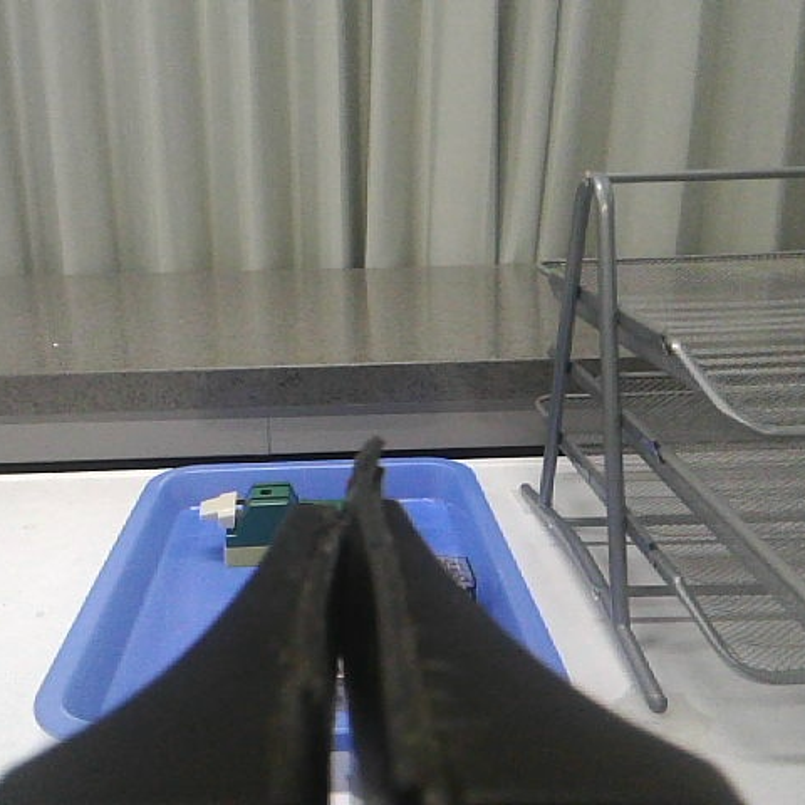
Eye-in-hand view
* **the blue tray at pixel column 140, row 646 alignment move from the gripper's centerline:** left: 4 inches, down: 10 inches
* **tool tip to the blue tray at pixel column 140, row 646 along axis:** 12 inches
